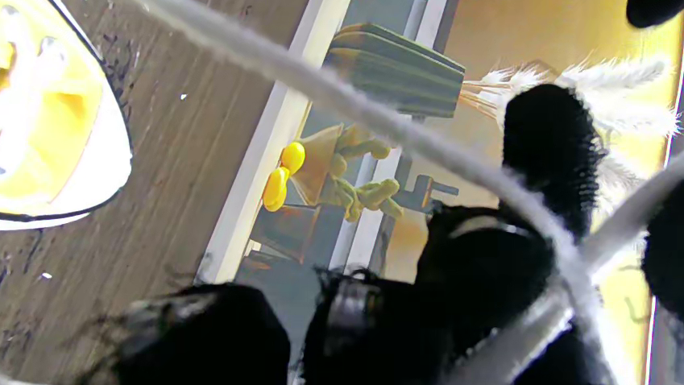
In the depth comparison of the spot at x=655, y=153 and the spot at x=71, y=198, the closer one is the spot at x=71, y=198.
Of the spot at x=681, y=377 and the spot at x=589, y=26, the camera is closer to the spot at x=681, y=377.
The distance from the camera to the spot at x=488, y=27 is 58.8 centimeters.
